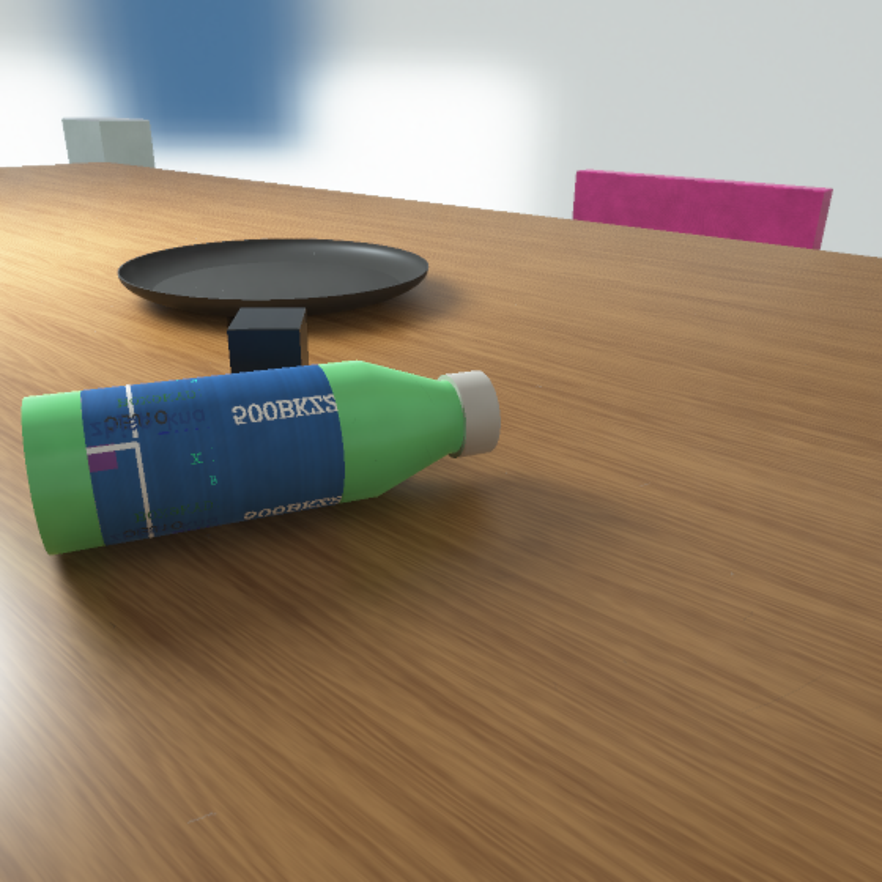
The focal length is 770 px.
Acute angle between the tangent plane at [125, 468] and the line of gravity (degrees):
21
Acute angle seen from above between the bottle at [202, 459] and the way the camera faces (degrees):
66
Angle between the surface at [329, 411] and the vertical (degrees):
41
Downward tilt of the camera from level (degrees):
24
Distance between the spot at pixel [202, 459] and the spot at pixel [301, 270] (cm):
39.3
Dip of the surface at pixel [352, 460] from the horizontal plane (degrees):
89
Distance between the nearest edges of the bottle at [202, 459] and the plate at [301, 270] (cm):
18.1
